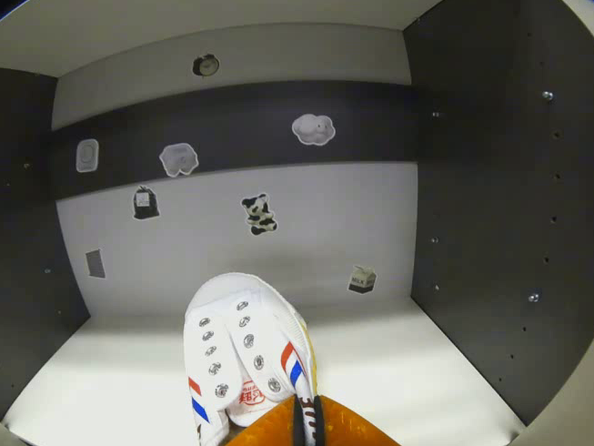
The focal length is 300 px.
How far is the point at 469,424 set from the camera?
0.142 m

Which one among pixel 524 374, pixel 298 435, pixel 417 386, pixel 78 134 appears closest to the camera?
pixel 298 435

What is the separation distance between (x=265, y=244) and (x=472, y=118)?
28.3 centimetres

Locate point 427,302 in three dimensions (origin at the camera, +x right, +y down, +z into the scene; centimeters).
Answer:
(16.9, 11.3, 33.1)

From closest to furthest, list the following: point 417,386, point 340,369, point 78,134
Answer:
1. point 417,386
2. point 340,369
3. point 78,134

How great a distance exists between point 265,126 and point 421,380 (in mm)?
348

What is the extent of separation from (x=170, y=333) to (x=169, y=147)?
10.45 inches

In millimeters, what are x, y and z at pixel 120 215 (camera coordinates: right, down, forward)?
(-229, -19, 324)

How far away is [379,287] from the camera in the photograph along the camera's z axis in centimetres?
37.9

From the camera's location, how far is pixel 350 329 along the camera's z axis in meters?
0.316

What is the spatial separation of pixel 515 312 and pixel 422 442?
0.138 metres

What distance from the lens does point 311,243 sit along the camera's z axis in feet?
1.177

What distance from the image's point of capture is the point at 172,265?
13.68 inches

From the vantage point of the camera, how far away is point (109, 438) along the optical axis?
13.7cm

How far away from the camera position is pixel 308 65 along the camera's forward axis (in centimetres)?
30.8

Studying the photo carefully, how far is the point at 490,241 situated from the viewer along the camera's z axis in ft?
0.687

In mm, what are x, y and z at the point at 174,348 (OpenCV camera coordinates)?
(-149, 164, 290)

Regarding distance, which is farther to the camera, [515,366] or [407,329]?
[407,329]

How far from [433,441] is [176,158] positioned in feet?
1.349

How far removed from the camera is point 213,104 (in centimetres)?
30.9

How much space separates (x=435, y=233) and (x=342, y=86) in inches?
9.08

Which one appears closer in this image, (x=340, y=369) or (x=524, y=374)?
(x=524, y=374)

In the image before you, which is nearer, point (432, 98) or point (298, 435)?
point (298, 435)
